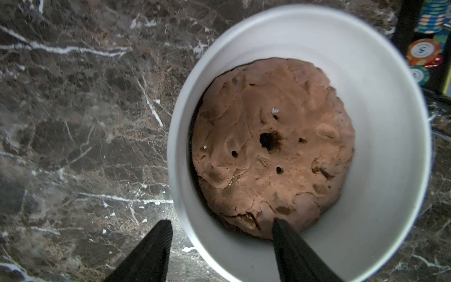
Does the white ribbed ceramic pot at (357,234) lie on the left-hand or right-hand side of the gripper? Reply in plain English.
Right!
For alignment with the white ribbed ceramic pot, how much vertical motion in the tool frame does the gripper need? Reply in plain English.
Around 5.5 cm down, I think.
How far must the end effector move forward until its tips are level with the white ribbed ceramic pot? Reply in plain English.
It's 3.1 cm.
